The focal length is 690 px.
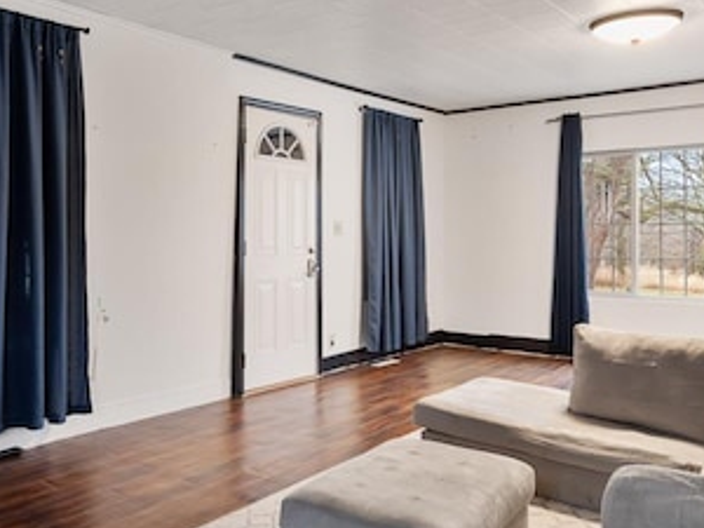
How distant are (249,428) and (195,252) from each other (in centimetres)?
134

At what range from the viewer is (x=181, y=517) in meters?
3.07

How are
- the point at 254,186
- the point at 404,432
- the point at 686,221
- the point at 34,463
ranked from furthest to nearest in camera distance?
the point at 686,221, the point at 254,186, the point at 404,432, the point at 34,463

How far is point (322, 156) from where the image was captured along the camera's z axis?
6302 millimetres

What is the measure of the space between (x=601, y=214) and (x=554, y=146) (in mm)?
837

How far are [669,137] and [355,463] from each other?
5.41 metres

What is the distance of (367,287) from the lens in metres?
6.83

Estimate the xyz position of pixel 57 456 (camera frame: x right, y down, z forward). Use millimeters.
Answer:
(-1673, 1089, 3779)

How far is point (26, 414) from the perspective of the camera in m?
3.72

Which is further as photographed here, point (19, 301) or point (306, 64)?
point (306, 64)

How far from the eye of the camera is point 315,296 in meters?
6.20

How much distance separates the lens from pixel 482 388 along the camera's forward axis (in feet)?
12.9

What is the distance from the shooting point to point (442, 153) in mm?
8141

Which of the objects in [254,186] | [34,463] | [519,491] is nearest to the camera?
[519,491]

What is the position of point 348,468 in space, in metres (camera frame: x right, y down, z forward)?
(-0.03, 0.79, 2.70)

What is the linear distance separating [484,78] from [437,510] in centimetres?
480

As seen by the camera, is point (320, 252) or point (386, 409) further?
point (320, 252)

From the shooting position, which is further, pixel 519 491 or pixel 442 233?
pixel 442 233

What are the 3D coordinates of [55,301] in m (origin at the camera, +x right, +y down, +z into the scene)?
(-1.72, 0.22, 3.85)

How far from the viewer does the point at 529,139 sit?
759 cm

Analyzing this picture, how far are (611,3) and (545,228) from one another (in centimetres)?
344

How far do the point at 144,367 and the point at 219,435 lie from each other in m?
0.76

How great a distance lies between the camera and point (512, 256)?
772cm
